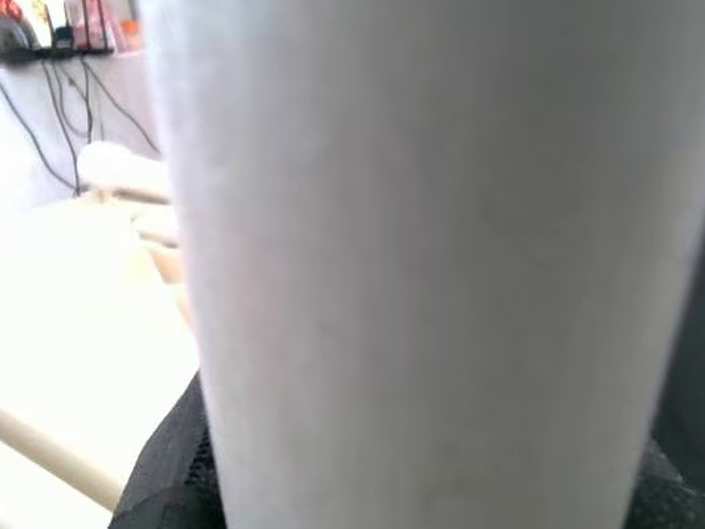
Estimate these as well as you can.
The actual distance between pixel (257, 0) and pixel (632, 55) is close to 1 inch.
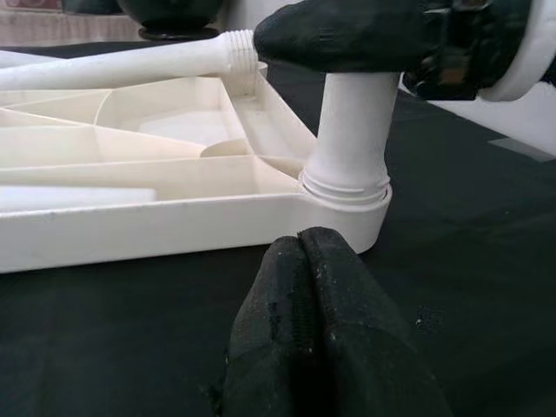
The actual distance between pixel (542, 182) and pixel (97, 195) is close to 15 inches.
